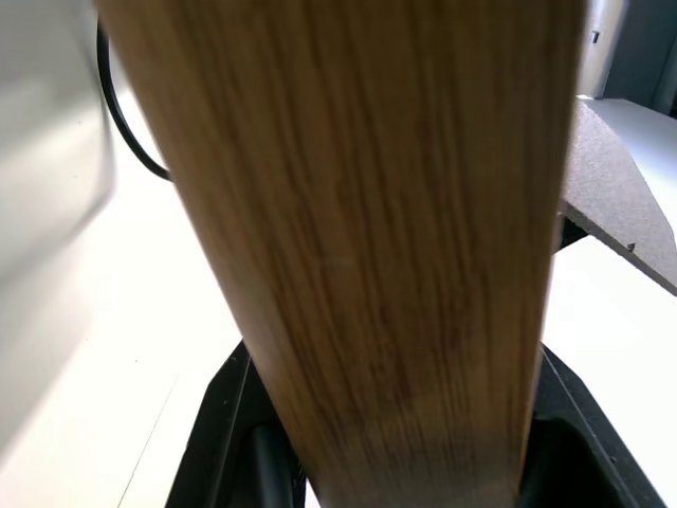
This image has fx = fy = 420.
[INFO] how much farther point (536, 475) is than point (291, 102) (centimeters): 2.4
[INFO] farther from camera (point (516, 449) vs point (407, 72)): point (516, 449)
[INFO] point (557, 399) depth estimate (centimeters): 6.3
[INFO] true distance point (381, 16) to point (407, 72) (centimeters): 0.6
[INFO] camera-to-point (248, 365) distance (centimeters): 7.0
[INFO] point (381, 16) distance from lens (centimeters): 3.4
